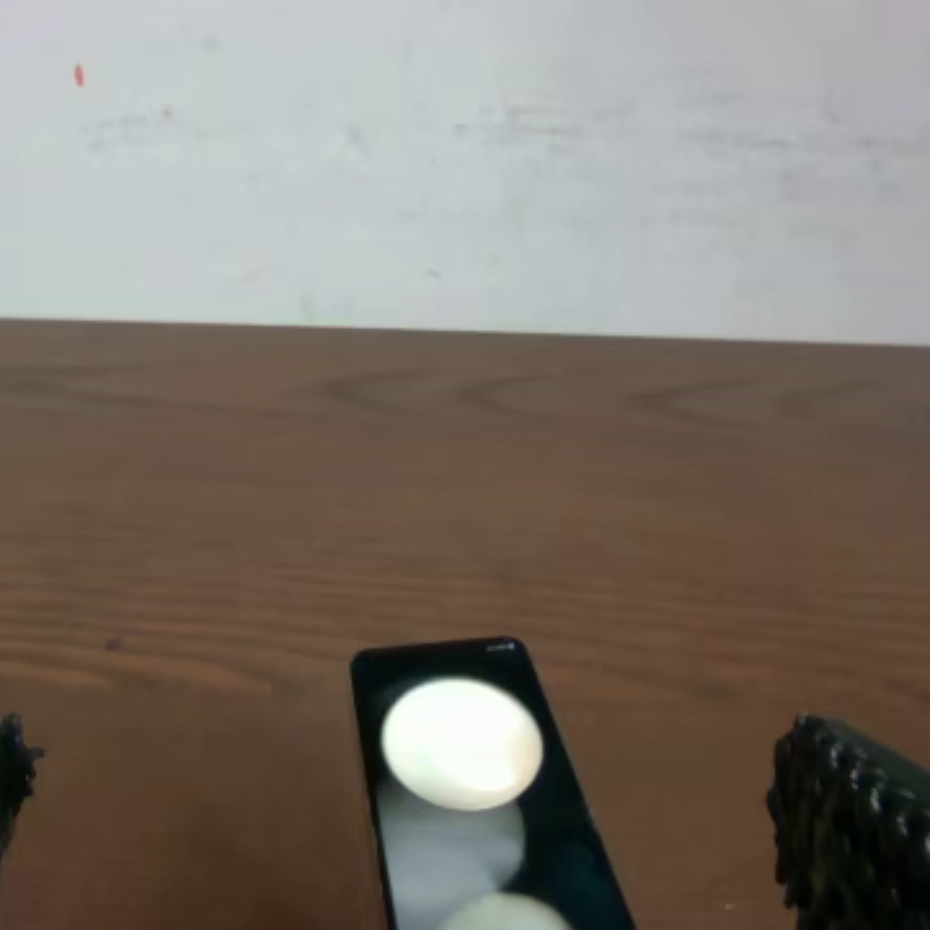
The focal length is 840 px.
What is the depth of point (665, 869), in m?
0.260
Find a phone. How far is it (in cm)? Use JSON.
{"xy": [489, 840], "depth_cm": 26.2}
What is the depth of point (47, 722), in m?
0.302
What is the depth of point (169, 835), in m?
0.265
